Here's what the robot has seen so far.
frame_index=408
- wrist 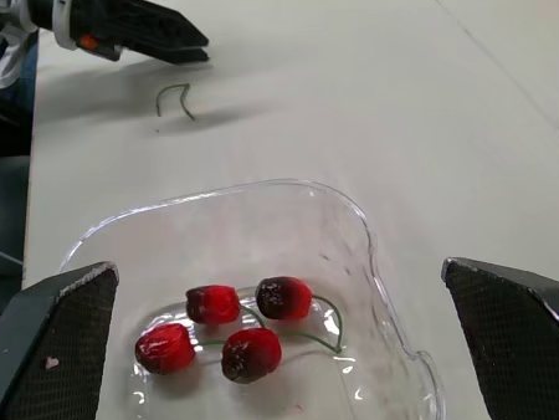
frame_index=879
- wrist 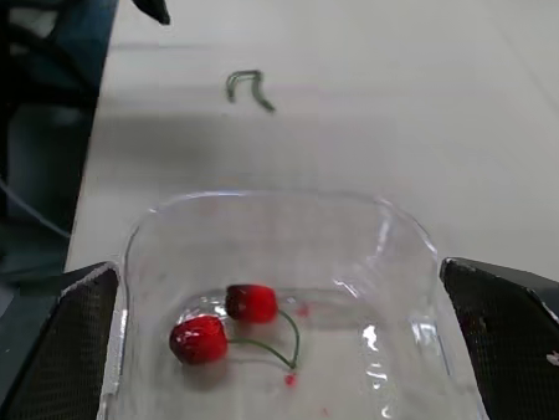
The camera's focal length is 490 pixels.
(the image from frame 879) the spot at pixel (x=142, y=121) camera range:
405 millimeters
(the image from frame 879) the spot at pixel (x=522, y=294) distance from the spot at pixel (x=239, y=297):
217 millimeters
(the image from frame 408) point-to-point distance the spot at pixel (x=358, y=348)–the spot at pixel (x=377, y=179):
131 millimeters
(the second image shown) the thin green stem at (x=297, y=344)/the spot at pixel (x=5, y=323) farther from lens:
the thin green stem at (x=297, y=344)
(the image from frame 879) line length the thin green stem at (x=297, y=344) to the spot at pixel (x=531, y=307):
223 millimeters
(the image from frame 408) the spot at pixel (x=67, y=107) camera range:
429 millimeters
